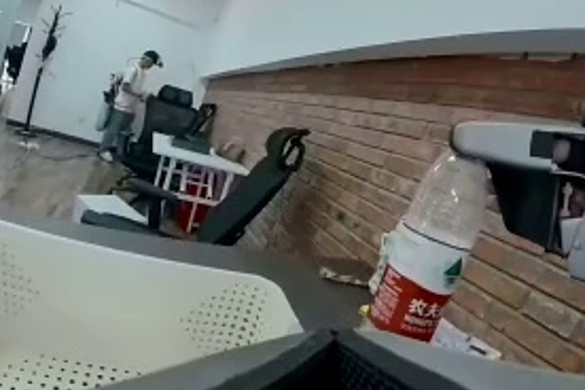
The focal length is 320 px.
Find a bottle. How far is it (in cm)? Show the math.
Position in the image: (424, 251)
Edges: (395, 231), (465, 261)
Apparent span = √((465 − 395)² + (261 − 231)²) = 76 px
Real span ≈ 6.0 cm
Depth = focal length × real span / apparent span = 320 × 6.0 / 76 = 25.3 cm
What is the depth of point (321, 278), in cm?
77.0
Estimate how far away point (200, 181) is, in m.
2.328
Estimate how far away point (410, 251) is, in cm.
24.0
